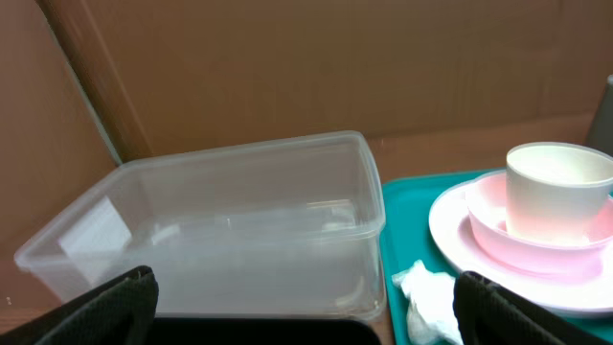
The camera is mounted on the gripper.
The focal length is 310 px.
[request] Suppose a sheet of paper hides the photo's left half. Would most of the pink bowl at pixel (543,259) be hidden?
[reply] No
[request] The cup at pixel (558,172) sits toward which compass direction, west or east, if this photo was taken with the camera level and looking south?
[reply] West
